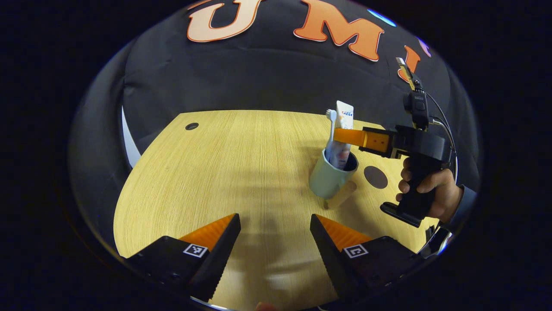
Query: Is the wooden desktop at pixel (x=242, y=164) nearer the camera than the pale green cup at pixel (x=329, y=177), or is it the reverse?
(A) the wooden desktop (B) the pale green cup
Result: B
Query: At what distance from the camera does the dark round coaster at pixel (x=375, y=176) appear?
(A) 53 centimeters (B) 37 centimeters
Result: B
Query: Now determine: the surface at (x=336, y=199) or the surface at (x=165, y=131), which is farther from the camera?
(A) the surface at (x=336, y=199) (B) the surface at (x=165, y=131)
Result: B
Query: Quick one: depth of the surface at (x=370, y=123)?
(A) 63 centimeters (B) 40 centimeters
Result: A
